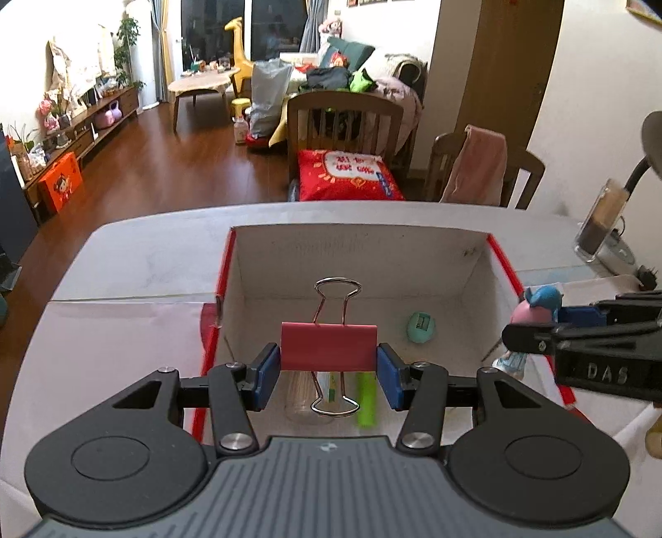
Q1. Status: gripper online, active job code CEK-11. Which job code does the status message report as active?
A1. CEK-11

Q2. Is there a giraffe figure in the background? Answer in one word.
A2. Yes

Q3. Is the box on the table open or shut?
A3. The box is open, with its inside visible.

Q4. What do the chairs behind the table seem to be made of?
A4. They seem to be made of dark wood.

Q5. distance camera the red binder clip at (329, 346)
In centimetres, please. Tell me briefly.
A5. The red binder clip at (329, 346) appears at a camera distance of 14.1 centimeters.

